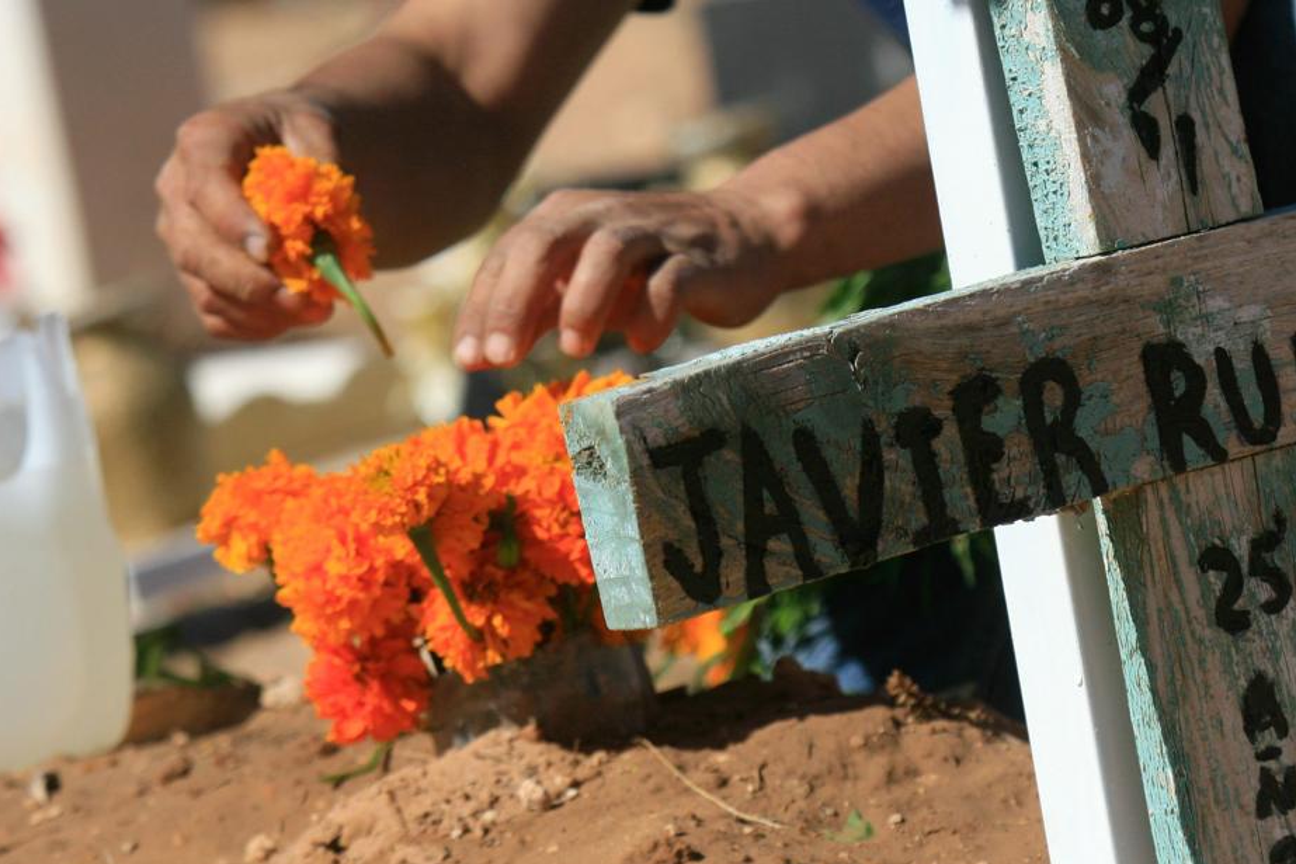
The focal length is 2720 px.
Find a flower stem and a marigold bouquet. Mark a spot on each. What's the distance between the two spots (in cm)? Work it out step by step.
Flower stem: at (346, 284), depth ≈ 140.1 cm
Marigold bouquet: at (424, 557), depth ≈ 131.8 cm
Difference in the image plane ≈ 14.8 cm
Depth difference = 140.1 − 131.8 = 8.3 cm
Straight-line distance = √(difference in the image plane² + depth difference²) = √(14.8² + 8.3²) = 17.0 cm
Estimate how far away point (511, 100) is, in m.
1.628
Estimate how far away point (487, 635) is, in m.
1.349
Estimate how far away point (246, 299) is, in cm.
143.0
